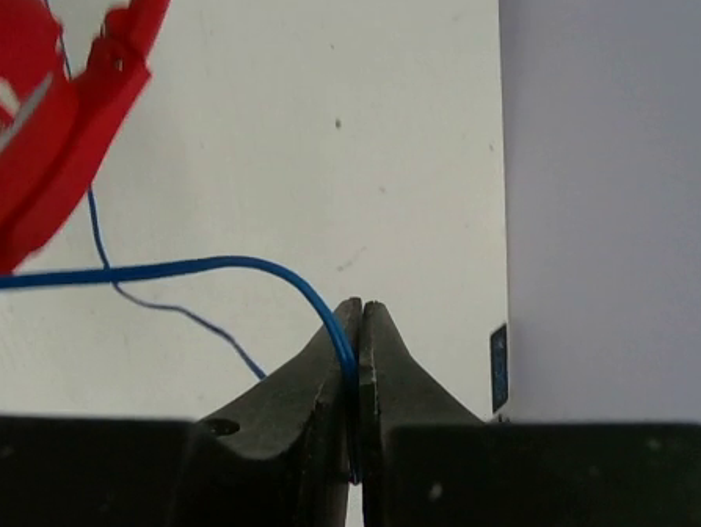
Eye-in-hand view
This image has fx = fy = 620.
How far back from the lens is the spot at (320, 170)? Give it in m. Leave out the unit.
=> 0.45
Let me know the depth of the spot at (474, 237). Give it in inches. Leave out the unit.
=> 23
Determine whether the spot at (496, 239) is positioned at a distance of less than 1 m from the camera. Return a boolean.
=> true
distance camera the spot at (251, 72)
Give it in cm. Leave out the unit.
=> 39
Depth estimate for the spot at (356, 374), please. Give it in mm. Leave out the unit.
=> 97
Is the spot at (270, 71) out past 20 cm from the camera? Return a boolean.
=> true
